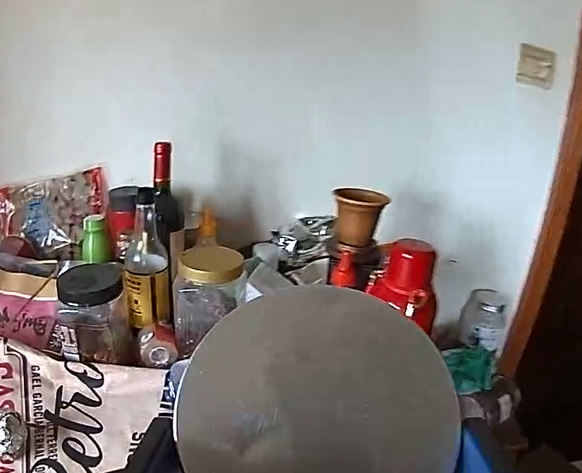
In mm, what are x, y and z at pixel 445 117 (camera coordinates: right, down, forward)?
(295, -238, 868)

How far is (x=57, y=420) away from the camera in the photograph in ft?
1.682

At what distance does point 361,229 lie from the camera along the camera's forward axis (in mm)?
680

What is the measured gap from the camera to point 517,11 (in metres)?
0.787

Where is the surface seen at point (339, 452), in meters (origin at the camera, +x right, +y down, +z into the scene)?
(0.011, 0.048, 0.097)

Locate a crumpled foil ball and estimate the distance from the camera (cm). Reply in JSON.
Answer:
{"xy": [11, 432], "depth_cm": 42.8}

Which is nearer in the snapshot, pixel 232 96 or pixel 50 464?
pixel 50 464

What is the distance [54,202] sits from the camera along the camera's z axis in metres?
0.834

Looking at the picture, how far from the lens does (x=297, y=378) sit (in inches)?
4.19

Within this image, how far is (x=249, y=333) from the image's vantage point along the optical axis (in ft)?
0.369

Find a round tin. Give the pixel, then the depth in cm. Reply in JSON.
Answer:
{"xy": [317, 423], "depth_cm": 10.1}

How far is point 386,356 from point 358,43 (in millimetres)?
803

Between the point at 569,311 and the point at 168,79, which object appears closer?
the point at 168,79

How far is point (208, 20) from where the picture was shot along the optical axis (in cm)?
77.4

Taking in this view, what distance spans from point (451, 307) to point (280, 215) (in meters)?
0.446

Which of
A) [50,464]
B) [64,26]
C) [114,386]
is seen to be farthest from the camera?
[64,26]

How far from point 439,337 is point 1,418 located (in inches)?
36.03

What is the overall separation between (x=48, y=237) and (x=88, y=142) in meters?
0.194

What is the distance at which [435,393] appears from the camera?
103 millimetres
